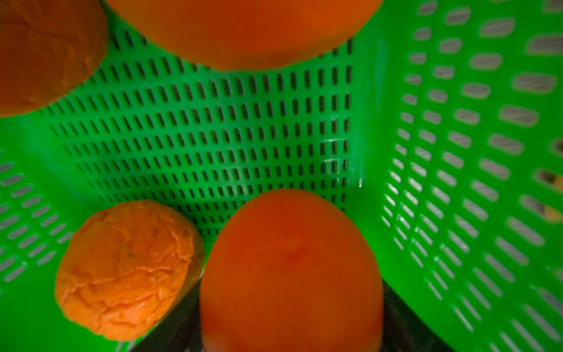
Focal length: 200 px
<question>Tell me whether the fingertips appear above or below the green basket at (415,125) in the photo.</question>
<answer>below</answer>
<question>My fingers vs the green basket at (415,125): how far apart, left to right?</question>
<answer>right: 0.052 metres</answer>
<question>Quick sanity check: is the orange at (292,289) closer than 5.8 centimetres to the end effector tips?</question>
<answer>yes</answer>
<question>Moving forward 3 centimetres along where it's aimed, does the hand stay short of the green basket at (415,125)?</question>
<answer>no</answer>
